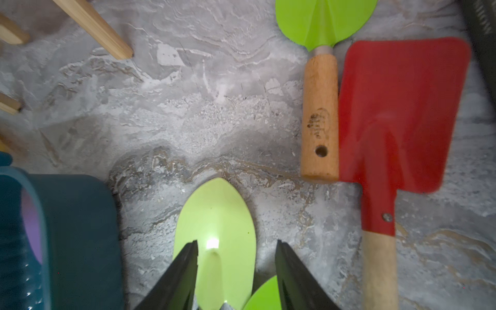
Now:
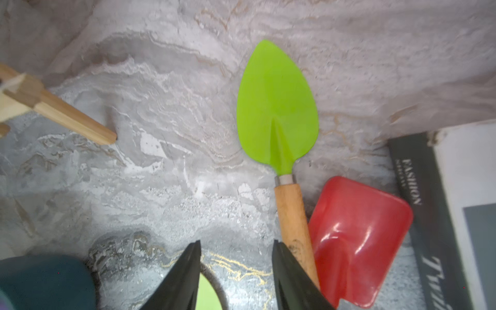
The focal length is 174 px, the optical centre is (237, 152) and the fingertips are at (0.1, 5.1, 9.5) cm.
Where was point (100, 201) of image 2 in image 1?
[118, 122]
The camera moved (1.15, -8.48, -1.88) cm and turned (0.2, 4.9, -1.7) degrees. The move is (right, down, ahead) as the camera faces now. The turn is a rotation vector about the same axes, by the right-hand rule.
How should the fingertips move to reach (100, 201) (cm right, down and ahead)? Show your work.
Same point in image 1: (118, 122)
Lens distortion: small
Corrected for the turn = (118, 122) rotated by (-0.2, -4.9, 1.7) degrees = (96, 117)
Shift in y = 117 - 201 = -84 px
Pixels from centre = 117 - 152 = -35 px
Depth = (focal length × move down - pixels from centre × move ahead) / shift = (174 × (-8.48) - (-35) × (-1.88)) / (-84) = (-1475.52 - 65.8) / (-84) = -1541.32 / (-84) = 18.3 cm
Right of the camera ≈ -14.5 cm
Down from the camera ≈ 4.8 cm
From the fingertips = (right, down, depth) - fingertips = (-14.5, 4.8, 18.3) - (0.1, 5.1, 9.5) = (-14.6, -0.3, 8.8) cm
Between the fingers? no
